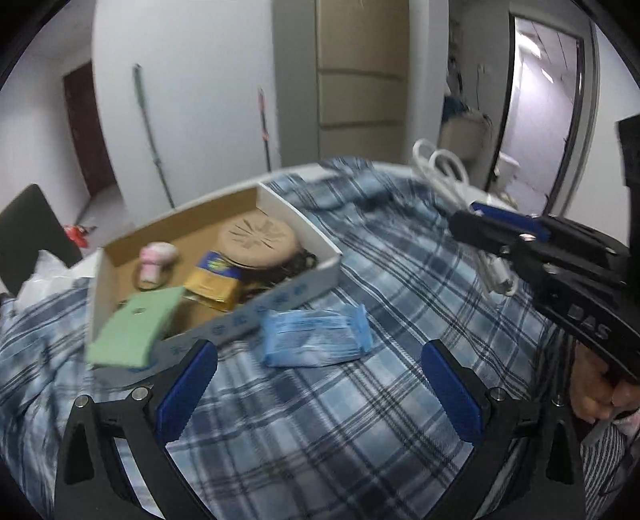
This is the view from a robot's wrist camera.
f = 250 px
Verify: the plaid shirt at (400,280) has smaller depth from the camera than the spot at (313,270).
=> no
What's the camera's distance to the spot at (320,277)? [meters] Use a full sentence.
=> The spot at (320,277) lies at roughly 0.211 m from the camera.
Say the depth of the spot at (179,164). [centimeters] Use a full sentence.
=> The spot at (179,164) is at a depth of 106.2 cm.
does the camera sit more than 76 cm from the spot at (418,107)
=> yes
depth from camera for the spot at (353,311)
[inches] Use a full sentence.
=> Looking through the camera, the spot at (353,311) is about 7.3 in away.
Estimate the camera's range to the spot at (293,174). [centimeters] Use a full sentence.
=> The distance from the camera to the spot at (293,174) is 44.6 cm.
